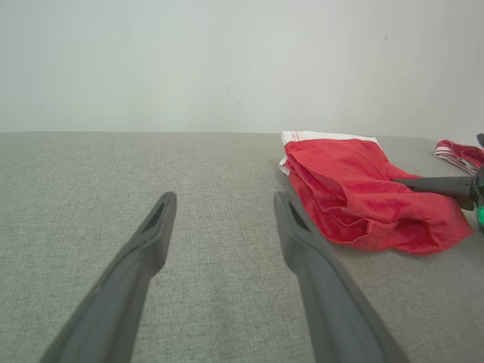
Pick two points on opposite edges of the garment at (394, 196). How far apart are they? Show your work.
Real span ≈ 14.6 cm
Endpoints: (295, 189), (454, 201)
Span in the image = √((454 - 295)² + (201 - 189)²) = 159 px
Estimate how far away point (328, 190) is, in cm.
22.0
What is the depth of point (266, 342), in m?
0.149
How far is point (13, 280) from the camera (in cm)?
16.0
